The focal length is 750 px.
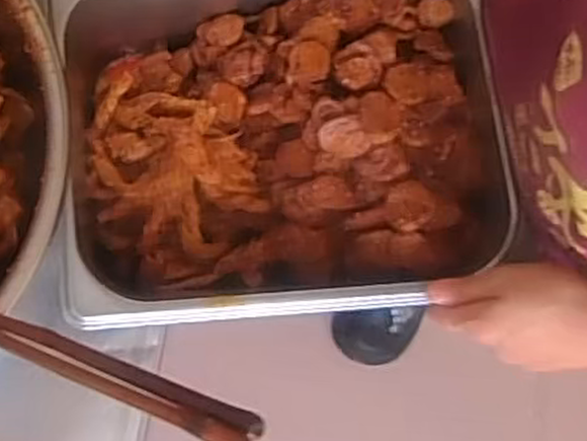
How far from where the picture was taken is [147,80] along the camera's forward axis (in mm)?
648

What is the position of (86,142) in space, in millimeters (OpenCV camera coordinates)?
(-170, -64, 595)

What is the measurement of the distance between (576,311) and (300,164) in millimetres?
203

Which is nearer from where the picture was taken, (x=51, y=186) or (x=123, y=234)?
(x=51, y=186)

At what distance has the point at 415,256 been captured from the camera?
575 millimetres

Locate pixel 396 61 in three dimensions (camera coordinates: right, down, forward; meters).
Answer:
(0.070, -0.119, 0.578)

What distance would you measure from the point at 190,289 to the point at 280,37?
212 mm

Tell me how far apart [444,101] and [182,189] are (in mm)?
203

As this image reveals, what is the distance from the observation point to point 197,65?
0.632m

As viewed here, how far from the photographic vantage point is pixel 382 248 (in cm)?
57.9

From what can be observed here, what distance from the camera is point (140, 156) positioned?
58.7cm

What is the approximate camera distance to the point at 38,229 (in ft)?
1.526

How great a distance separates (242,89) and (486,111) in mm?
177

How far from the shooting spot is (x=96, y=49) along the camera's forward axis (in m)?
0.631

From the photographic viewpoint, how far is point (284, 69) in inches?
22.97

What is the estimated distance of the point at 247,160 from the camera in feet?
1.967

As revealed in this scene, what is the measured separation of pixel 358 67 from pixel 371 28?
0.041 metres

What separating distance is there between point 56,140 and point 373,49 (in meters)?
0.243

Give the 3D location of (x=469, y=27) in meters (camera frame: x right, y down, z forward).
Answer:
(0.126, -0.148, 0.604)
